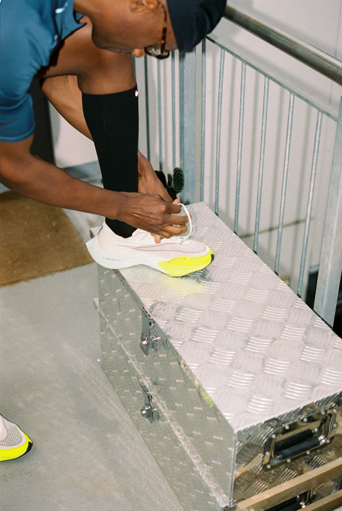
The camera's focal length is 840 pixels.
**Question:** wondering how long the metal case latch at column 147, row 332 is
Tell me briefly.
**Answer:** It comes to about 0.10 metres.

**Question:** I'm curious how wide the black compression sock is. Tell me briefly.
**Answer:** Around 0.09 metres, I'd say.

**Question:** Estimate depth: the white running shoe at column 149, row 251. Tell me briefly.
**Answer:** I'd say 1.95 metres.

